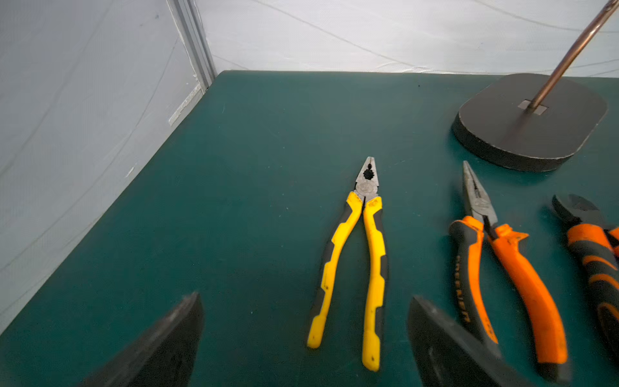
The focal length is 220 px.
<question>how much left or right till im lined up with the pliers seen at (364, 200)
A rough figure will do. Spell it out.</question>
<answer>Six centimetres right.</answer>
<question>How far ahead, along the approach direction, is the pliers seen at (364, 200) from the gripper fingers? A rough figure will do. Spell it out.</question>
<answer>Twelve centimetres.</answer>
